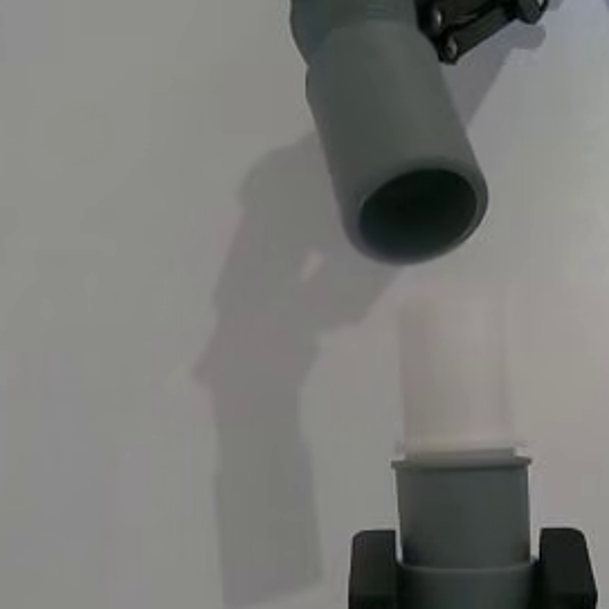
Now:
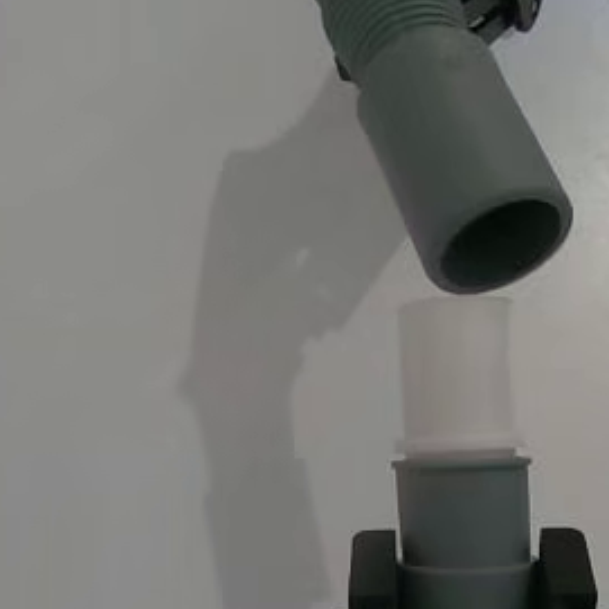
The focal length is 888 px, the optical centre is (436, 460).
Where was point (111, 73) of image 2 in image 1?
[146, 102]
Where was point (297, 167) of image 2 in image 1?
[318, 183]
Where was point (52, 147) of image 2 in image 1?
[93, 173]
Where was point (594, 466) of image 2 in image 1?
[608, 462]
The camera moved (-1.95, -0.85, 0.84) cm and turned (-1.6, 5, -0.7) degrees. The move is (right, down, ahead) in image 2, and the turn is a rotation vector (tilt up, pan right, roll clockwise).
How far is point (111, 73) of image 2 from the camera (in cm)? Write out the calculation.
In image 1: (146, 102)
Lens distortion: small
Corrected for the turn = (146, 102) rotated by (1.6, -5, 0.7) degrees = (58, 56)
Parallax in x = 58 - 111 = -53 px
Pixels from centre = 58 - 436 = -378 px
Depth = (focal length * move right - pixels from centre * move ahead) / parallax = (888 * (-1.95) - (-378) * 0.84) / (-53) = (-1731.6 - (-317.52)) / (-53) = -1414.08 / (-53) = 26.7 cm
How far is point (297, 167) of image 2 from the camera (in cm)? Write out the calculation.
In image 1: (318, 183)
Lens distortion: small
Corrected for the turn = (318, 183) rotated by (1.6, -5, 0.7) degrees = (240, 149)
Parallax in x = 240 - 297 = -57 px
Pixels from centre = 240 - 436 = -196 px
Depth = (focal length * move right - pixels from centre * move ahead) / parallax = (888 * (-1.95) - (-196) * 0.84) / (-57) = (-1731.6 - (-164.64)) / (-57) = -1566.96 / (-57) = 27.5 cm
